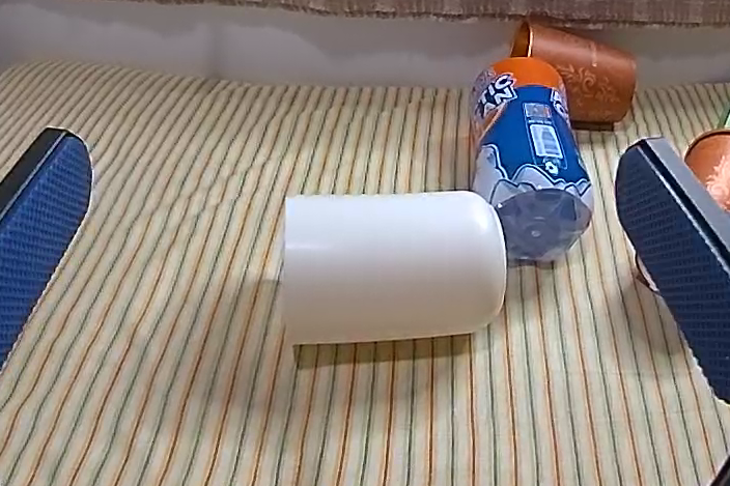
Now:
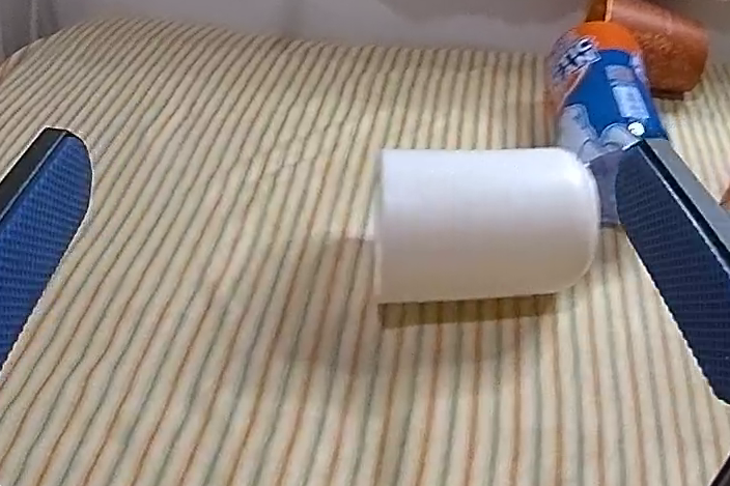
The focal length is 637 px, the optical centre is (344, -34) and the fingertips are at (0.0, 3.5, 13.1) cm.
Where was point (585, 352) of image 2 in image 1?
[501, 392]
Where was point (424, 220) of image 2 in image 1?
[336, 261]
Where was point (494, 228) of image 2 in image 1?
[395, 272]
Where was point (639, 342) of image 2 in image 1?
[558, 379]
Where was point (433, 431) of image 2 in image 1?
[346, 469]
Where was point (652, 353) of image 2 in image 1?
[572, 390]
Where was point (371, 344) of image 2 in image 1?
[286, 384]
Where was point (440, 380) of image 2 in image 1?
[353, 420]
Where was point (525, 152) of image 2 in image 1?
[434, 195]
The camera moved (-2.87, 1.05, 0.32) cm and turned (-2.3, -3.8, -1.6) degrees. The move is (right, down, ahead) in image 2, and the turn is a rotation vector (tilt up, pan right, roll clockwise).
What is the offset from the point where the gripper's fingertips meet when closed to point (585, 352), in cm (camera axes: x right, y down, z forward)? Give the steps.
Match in image 1: (501, 392)
Lens distortion: too large to triangulate
Depth by eye: about 24.7 cm
Right of the camera: about 11.5 cm
Down from the camera: about 18.5 cm
Offset = (right, down, depth) - fingertips = (11.5, 18.5, 24.7) - (0.0, 3.5, 13.1) = (11.5, 15.0, 11.6) cm
Between the fingers? no
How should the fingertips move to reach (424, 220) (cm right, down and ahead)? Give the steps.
Match in image 1: (336, 261)
Lens distortion: too large to triangulate
Depth by eye: about 25.2 cm
Right of the camera: about 3.4 cm
Down from the camera: about 10.7 cm
Offset = (right, down, depth) - fingertips = (3.4, 10.7, 25.2) - (0.0, 3.5, 13.1) = (3.4, 7.2, 12.1) cm
Between the fingers? no
